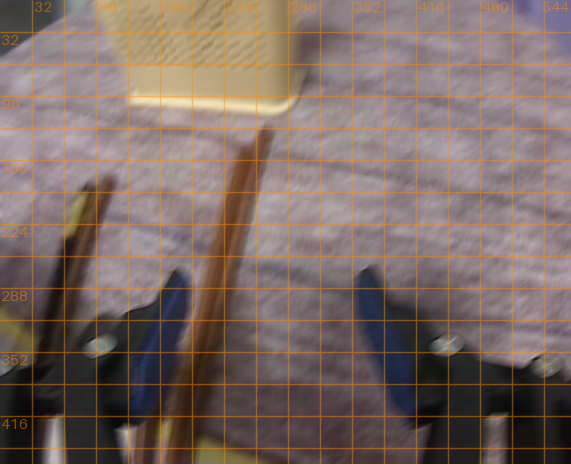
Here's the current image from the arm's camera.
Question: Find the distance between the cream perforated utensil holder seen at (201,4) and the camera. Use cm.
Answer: The camera is separated from the cream perforated utensil holder seen at (201,4) by 17.3 centimeters.

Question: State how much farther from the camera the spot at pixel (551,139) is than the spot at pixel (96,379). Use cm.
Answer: Along the depth axis, the spot at pixel (551,139) lies beyond the spot at pixel (96,379) by 14.9 centimeters.

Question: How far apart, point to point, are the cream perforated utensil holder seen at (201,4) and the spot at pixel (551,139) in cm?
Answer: Taking depth into account, the cream perforated utensil holder seen at (201,4) and the spot at pixel (551,139) are 26.4 centimeters apart.

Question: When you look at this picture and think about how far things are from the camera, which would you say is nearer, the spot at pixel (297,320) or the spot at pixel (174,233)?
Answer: When the spot at pixel (297,320) and the spot at pixel (174,233) are compared by distance to the camera, the closer is the spot at pixel (297,320).

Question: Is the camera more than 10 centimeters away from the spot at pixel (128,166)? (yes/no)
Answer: yes

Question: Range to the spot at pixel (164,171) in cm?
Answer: In camera coordinates, the spot at pixel (164,171) has a depth of 21.3 centimeters.

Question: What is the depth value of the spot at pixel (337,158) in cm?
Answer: The camera sees the spot at pixel (337,158) at a depth of 21.4 centimeters.

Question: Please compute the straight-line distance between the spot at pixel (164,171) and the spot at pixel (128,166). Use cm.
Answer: Measured point to point, the spot at pixel (164,171) and the spot at pixel (128,166) are 2.8 centimeters apart.

